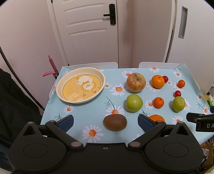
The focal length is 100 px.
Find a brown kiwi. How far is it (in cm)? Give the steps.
Location: (115, 122)
Endpoints: (103, 122), (127, 122)
Apparent size = 127 − 103 = 24 px
Actual size ≈ 6.7 cm
Distance = focal length × actual size / apparent size = 100 × 6.7 / 24 = 27.9 cm
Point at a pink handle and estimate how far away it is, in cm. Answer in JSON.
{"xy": [52, 63], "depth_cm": 54.2}
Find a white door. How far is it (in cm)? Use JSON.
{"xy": [91, 33], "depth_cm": 108.1}
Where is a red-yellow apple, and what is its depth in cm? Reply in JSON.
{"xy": [135, 82], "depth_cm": 32.8}
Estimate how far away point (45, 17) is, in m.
0.747
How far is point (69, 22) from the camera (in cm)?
94.5
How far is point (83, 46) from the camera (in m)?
1.218
